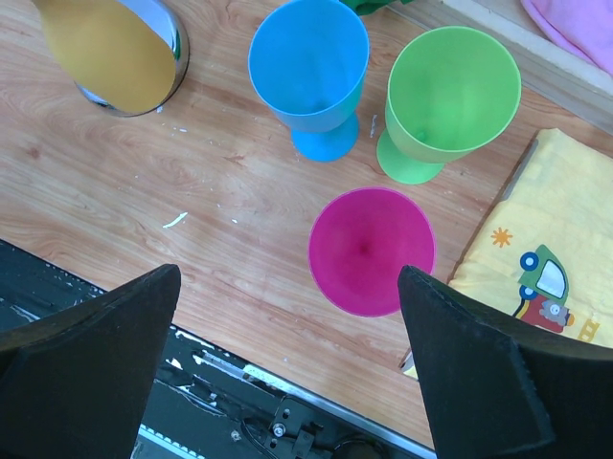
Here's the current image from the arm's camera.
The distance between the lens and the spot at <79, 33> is 271 millimetres.
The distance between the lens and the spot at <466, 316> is 93 millimetres.
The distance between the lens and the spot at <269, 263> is 417 millimetres.
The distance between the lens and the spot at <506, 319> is 92 millimetres.
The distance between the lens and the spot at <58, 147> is 458 millimetres.
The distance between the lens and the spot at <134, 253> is 438 millimetres.
